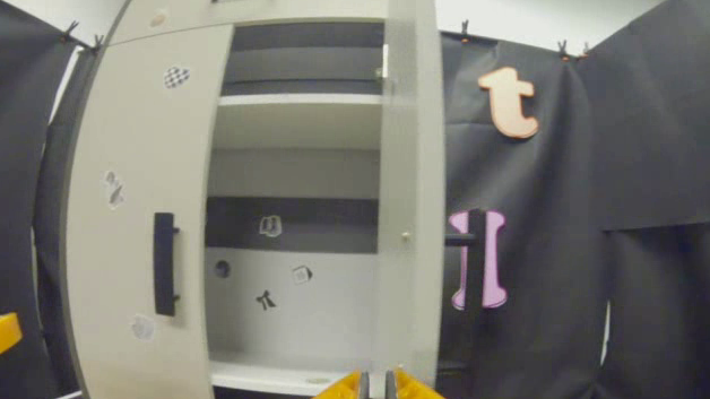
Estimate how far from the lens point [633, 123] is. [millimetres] 792
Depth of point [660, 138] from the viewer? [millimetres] 688
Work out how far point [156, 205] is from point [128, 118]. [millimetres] 166
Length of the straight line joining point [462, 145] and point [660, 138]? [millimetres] 583
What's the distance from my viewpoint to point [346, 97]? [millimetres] 477
